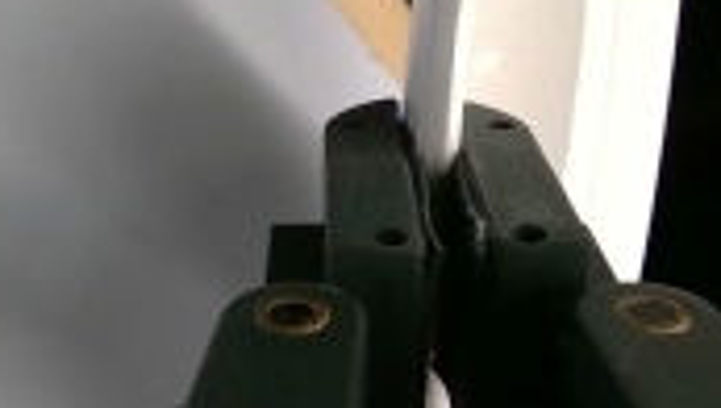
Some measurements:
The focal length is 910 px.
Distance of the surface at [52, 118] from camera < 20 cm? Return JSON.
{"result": true}
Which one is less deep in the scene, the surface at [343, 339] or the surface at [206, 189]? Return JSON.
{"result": "surface at [343, 339]"}
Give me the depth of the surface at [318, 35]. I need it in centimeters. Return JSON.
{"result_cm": 29.4}
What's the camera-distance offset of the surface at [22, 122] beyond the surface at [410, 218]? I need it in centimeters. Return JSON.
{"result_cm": 7.2}
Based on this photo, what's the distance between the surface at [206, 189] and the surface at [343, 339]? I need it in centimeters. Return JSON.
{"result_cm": 14.7}
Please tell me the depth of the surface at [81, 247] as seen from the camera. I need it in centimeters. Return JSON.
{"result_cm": 17.1}
